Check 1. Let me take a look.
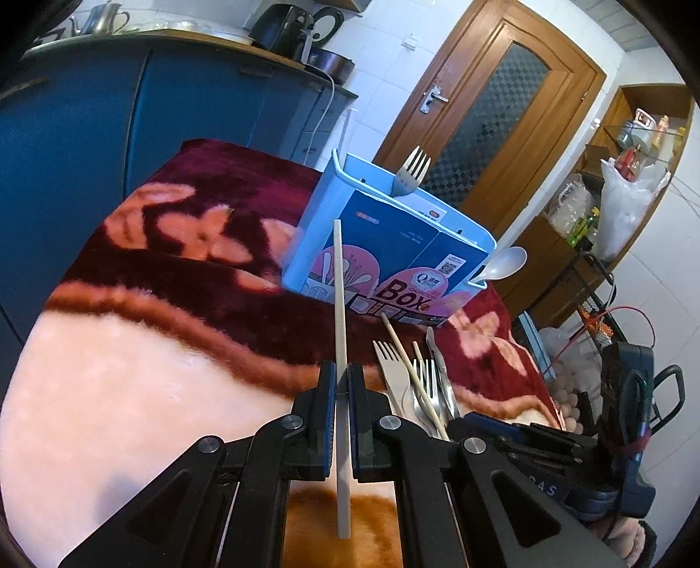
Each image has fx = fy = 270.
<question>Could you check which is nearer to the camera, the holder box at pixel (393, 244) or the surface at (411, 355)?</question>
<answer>The holder box at pixel (393, 244)</answer>
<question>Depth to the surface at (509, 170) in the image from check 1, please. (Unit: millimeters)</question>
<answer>1152 millimeters</answer>
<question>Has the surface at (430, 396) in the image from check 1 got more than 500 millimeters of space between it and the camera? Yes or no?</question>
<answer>No</answer>
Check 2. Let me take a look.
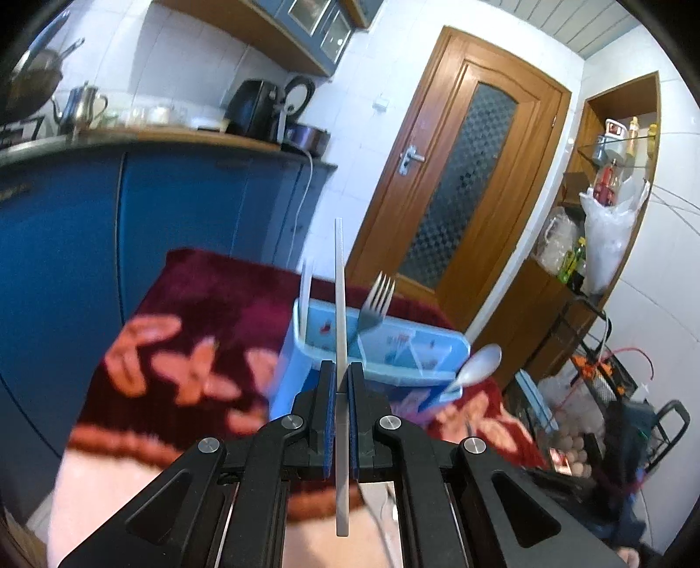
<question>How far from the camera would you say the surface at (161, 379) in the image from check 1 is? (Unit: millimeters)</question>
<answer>124 millimeters</answer>
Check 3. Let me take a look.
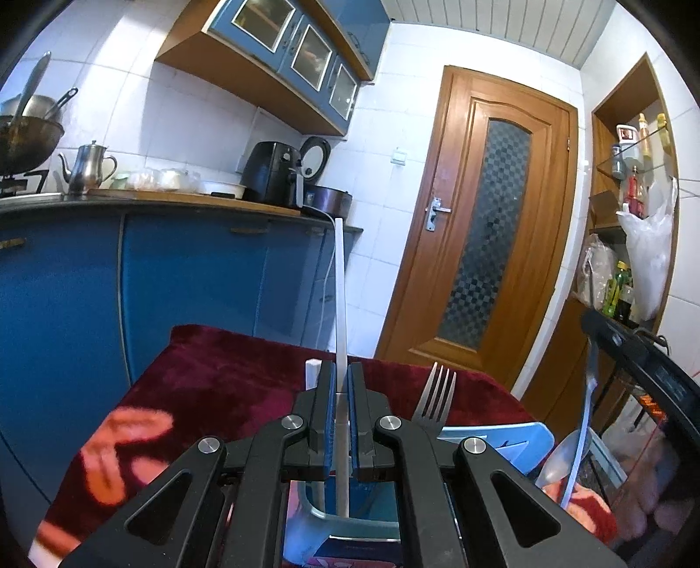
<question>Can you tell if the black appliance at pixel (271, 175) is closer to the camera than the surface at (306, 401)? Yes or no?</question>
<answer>No</answer>
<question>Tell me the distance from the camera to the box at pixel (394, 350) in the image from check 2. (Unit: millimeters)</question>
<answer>271 millimeters</answer>
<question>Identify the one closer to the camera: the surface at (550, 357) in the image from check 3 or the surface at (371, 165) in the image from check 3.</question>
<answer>The surface at (550, 357) in the image from check 3</answer>
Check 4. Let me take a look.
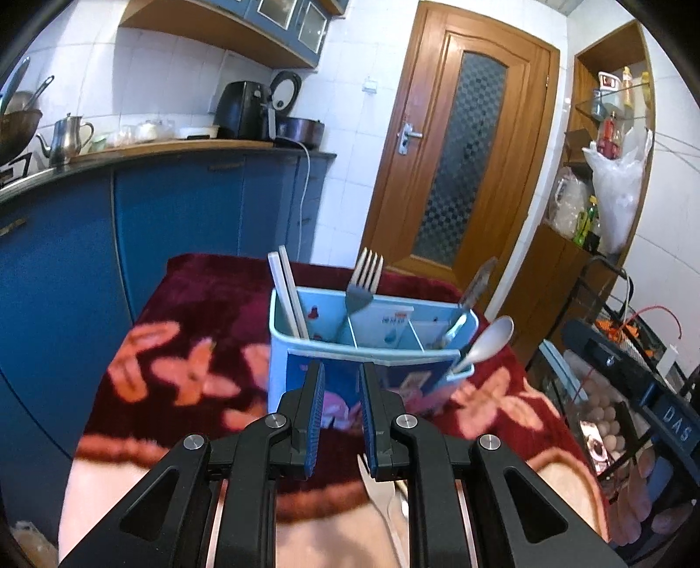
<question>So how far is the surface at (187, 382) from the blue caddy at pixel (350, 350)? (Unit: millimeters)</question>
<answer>193 millimeters</answer>
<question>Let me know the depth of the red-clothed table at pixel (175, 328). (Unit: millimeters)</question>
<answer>287 millimeters</answer>
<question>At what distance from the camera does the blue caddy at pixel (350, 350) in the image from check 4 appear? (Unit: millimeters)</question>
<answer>172 millimeters</answer>
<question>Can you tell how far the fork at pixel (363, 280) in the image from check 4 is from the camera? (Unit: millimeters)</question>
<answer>226 millimeters</answer>
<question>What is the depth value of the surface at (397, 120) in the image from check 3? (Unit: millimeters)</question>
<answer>1270 millimeters</answer>
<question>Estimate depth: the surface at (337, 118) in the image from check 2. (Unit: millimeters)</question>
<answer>1298 millimeters</answer>
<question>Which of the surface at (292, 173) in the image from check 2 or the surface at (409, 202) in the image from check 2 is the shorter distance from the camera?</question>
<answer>The surface at (292, 173) in the image from check 2</answer>
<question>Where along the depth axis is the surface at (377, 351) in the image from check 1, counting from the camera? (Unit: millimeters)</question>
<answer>211 millimeters</answer>
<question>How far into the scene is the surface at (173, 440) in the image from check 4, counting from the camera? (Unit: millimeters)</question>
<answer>174 millimeters</answer>
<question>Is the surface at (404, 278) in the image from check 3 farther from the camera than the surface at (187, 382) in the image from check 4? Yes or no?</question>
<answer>Yes</answer>
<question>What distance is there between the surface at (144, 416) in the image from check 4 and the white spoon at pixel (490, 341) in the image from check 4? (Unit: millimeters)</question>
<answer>342 millimeters</answer>
